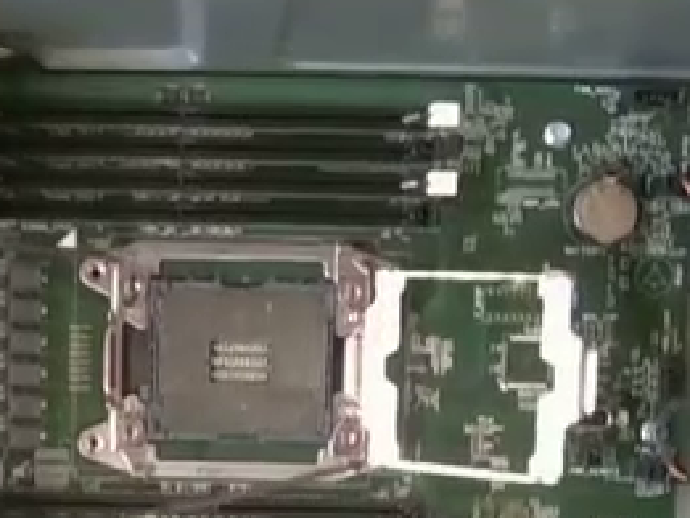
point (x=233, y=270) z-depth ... 336 mm.
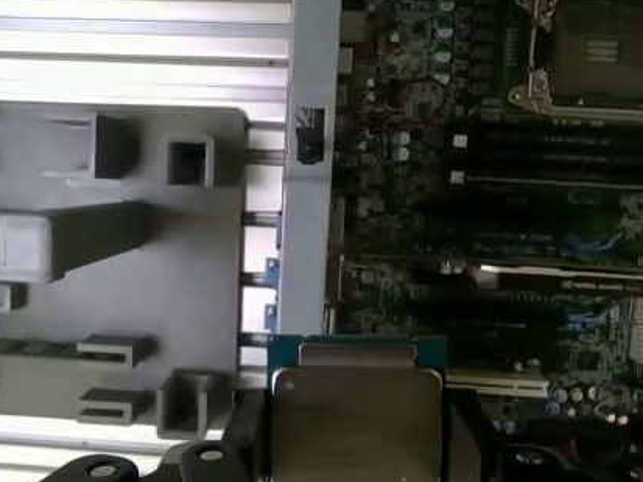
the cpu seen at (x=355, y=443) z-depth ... 157 mm.
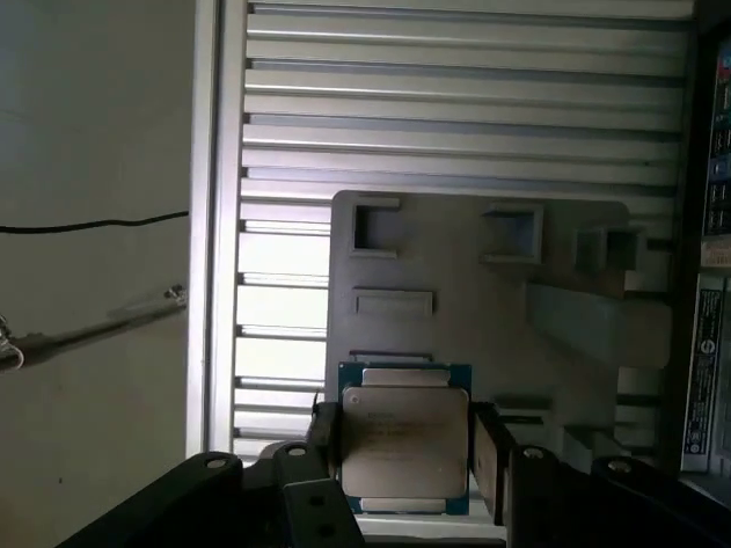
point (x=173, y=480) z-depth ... 96 mm.
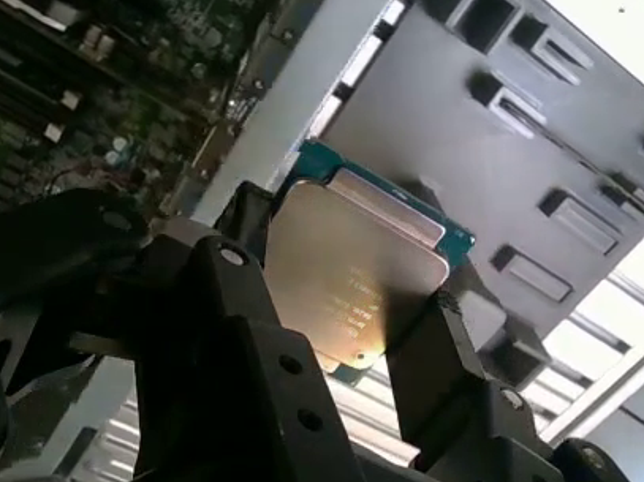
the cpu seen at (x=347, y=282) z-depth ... 138 mm.
